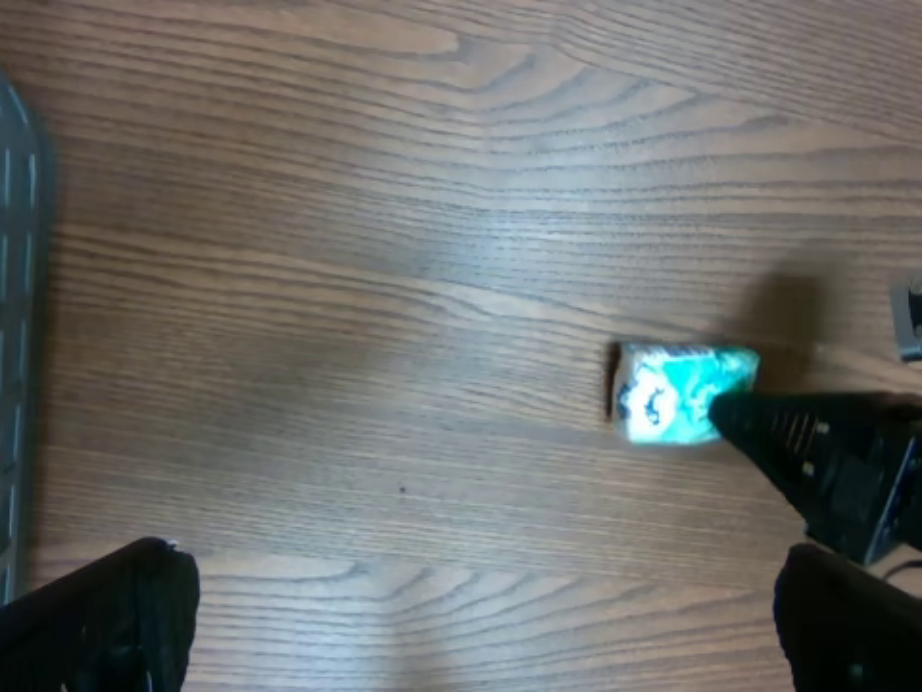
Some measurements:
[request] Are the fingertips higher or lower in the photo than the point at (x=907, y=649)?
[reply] The fingertips are higher in the photo.
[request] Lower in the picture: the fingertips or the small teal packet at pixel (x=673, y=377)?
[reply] In the picture, the fingertips appear lower than the small teal packet at pixel (x=673, y=377).
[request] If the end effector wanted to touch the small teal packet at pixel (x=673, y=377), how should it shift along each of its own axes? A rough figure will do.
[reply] Go 10 centimetres right, 9 centimetres down and 22 centimetres forward.
